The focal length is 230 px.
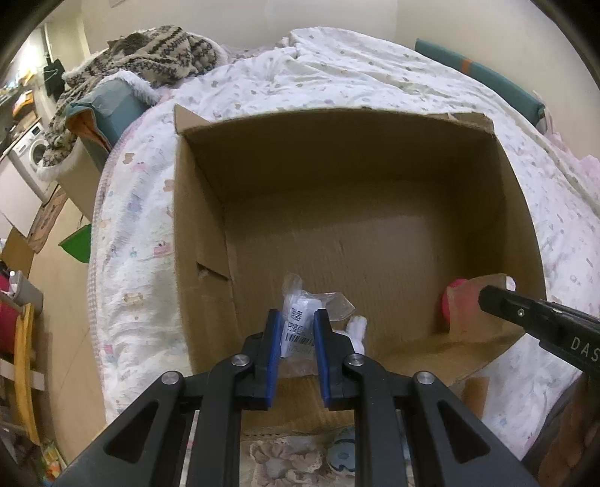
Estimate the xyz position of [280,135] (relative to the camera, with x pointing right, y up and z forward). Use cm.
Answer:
(-1.1, 8.2, 14.3)

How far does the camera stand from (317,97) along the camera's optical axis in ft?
1.600

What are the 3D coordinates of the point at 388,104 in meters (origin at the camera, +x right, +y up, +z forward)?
(0.230, 0.381, 0.461)

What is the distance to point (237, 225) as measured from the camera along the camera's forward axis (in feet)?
0.699

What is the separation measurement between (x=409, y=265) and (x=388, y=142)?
12.0 centimetres

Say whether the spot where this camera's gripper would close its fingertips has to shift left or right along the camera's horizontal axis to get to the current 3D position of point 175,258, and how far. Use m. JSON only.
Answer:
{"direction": "left", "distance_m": 0.059}

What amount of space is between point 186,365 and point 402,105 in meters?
0.686

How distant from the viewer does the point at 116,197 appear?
0.794 ft

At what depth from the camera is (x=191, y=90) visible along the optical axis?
0.448 metres

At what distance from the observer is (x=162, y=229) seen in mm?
245

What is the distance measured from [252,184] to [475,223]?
0.247 meters

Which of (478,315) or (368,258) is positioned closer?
(478,315)

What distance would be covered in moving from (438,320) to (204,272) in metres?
0.220

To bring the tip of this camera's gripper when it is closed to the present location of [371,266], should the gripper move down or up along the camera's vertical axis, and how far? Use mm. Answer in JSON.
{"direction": "up", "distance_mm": 23}

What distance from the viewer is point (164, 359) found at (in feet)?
0.586

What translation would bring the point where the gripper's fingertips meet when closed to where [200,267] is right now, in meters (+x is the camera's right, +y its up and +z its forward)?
(-0.058, 0.027, 0.001)

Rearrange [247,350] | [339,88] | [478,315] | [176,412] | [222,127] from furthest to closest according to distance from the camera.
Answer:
[339,88] > [478,315] > [222,127] > [247,350] > [176,412]

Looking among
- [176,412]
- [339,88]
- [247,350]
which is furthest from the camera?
[339,88]

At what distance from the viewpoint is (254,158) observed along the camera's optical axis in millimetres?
162

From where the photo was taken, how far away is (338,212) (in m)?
0.221

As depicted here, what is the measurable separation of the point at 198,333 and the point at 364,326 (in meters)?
0.140

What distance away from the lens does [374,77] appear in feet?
1.959

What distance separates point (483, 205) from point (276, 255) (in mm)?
230

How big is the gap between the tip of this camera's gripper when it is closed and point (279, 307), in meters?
0.070

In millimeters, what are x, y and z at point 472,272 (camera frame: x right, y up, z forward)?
(206, -21, 214)

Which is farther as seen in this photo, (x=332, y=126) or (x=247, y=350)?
(x=332, y=126)

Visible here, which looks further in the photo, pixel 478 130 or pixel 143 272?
pixel 143 272
